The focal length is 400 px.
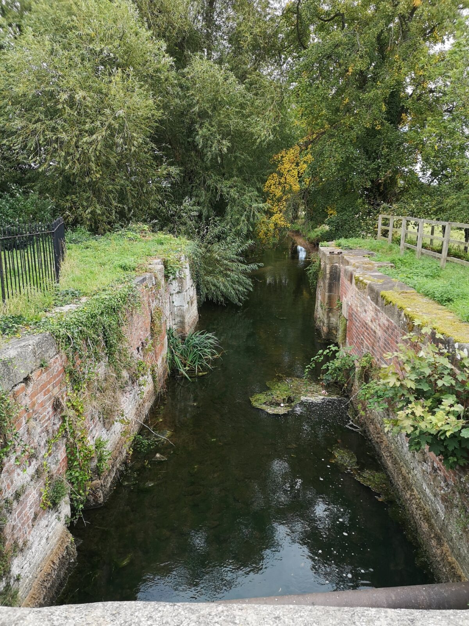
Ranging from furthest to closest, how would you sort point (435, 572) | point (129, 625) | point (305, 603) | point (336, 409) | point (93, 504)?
point (336, 409)
point (93, 504)
point (435, 572)
point (305, 603)
point (129, 625)

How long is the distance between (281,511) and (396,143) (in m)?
14.4

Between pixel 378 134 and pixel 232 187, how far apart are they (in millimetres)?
6077

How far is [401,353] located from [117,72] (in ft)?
42.1

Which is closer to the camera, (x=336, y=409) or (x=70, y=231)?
(x=336, y=409)

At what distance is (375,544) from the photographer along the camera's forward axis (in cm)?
491

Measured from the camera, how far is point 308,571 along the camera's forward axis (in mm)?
4555

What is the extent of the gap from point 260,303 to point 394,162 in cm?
742

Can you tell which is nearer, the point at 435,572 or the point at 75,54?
the point at 435,572

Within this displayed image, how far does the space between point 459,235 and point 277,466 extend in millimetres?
14202

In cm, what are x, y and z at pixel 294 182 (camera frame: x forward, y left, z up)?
(1695, -255, 556)

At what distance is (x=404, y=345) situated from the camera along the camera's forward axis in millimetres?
4750

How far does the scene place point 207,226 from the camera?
50.3 feet

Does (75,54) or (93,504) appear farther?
(75,54)

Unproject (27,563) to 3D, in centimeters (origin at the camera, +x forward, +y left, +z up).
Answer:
(351, 182, -220)

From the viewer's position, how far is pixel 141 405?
7.31 m

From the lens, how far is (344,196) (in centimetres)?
1758

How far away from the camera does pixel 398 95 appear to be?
15773 millimetres

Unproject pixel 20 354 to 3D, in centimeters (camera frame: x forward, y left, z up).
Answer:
(351, 188, -37)

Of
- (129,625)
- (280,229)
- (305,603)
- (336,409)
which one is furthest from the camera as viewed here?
(280,229)

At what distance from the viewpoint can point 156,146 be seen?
15.1 meters

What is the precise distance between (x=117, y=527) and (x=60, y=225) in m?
4.94

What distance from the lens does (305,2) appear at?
16.0 metres
